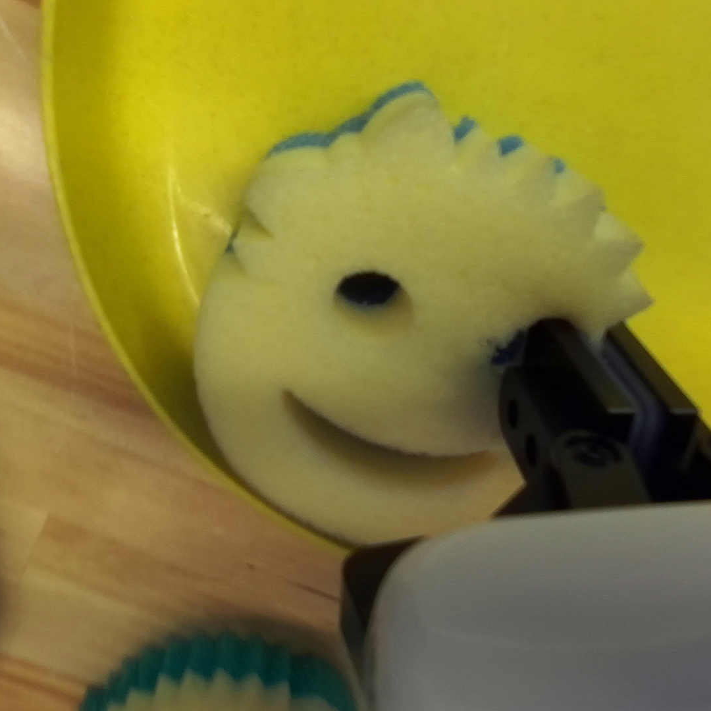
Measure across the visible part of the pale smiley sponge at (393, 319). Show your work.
Real size ≈ 10.5 cm
Edges: (266, 499), (520, 140)
Size in the image = √((520 - 266)² + (499 - 140)²) = 440 px
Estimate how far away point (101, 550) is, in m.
0.234
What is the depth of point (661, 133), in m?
0.167
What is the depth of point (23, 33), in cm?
16.2
